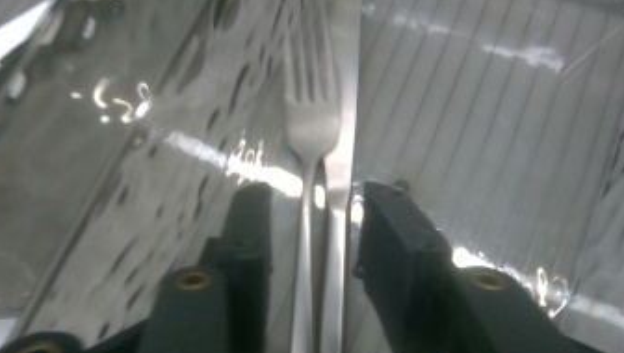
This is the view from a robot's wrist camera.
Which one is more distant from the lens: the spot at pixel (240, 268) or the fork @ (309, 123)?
The farther one is the fork @ (309, 123).
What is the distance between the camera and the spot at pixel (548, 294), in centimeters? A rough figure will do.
Approximately 16 cm.
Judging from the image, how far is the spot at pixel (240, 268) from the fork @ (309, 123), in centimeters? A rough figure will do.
It comes to 12 cm.
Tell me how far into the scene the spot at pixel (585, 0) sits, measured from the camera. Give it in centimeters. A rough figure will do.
20 cm, roughly.
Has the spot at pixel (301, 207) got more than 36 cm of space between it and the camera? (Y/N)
N
